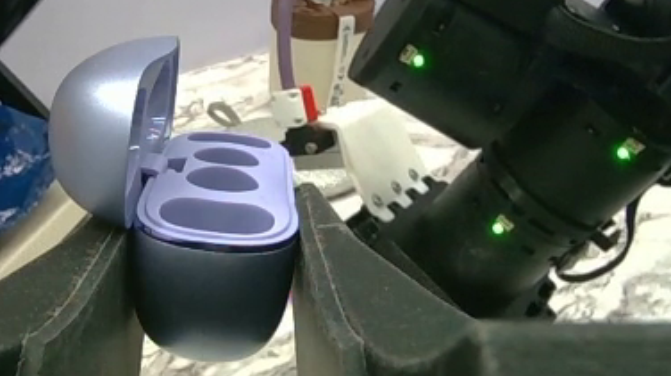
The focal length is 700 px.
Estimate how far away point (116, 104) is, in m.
0.108
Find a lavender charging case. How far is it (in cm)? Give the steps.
Position in the image: (204, 207)
Opposite edges: (106, 50), (270, 338)
Size in the image = sqrt((270 - 106)^2 + (338 - 50)^2) = 331 px
Actual size ≈ 5.6 cm
Distance = focal length * actual size / size in the image = 700 * 5.6 / 331 = 11.8 cm
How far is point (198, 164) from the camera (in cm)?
13.4
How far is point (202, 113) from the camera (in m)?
0.759
